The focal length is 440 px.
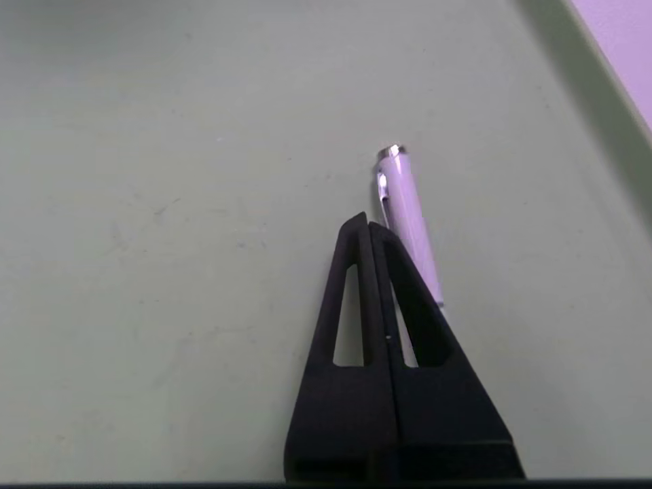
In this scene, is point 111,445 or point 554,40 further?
point 554,40

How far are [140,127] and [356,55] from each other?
0.07m

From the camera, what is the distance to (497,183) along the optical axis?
0.13 metres

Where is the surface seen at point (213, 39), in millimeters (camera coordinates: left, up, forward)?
(36, 67, 143)

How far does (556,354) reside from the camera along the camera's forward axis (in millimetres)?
123

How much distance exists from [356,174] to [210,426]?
0.08m

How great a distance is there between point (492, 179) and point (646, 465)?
0.09m

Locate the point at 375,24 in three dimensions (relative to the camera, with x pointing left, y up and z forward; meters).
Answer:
(-0.016, 0.073, 0.144)

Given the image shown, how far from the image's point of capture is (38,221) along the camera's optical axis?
0.430 feet

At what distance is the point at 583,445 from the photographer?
11.9 cm

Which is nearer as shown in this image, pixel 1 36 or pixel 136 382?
pixel 136 382

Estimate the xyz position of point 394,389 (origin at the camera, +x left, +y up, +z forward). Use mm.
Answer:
(-11, -24, 72)

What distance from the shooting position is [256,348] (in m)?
0.12

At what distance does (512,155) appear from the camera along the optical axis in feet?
0.44

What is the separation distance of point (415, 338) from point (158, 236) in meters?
0.08

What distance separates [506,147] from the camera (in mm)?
136

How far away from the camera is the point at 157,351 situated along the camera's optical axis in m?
0.12

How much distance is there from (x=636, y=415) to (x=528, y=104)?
98 millimetres

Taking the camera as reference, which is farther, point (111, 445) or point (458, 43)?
point (458, 43)

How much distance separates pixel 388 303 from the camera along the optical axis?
0.298 feet
